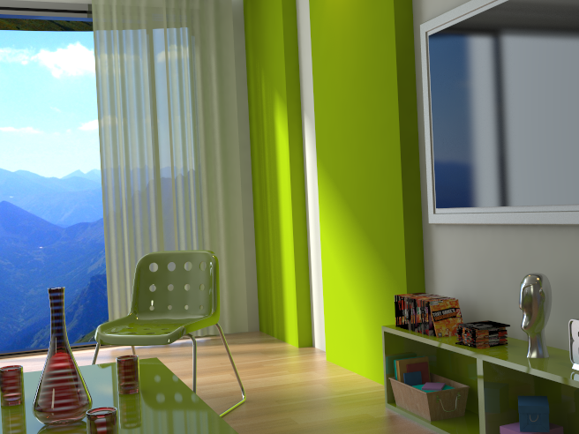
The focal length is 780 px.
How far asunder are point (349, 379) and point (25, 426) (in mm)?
2225

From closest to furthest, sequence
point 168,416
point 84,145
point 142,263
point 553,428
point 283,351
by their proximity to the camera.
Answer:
point 168,416 < point 553,428 < point 142,263 < point 283,351 < point 84,145

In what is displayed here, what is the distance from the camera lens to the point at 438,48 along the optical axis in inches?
138

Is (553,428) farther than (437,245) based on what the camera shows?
No

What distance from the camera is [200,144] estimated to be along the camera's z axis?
5852mm

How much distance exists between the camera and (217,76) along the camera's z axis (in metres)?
5.86

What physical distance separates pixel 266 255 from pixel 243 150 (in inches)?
33.6

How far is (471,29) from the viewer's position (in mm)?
3245

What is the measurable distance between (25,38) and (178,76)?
21.6 ft

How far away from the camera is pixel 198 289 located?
3889mm

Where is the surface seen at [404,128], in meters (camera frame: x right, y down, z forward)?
(0.56, -0.43, 3.76)

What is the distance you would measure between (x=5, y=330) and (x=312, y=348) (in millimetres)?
7471

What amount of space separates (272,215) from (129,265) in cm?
108

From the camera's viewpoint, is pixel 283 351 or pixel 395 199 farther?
pixel 283 351

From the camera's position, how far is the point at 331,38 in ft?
14.7

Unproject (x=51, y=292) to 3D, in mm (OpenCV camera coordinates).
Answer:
(-691, 220, 2305)

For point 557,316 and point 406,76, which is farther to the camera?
point 406,76

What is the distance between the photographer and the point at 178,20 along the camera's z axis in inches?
229

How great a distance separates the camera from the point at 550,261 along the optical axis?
2.88 m

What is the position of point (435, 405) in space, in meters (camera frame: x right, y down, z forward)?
(0.61, 0.79, 3.26)

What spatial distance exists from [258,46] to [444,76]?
8.43 feet

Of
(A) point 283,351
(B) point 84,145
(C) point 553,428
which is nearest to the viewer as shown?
(C) point 553,428

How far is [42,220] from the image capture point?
1151 centimetres
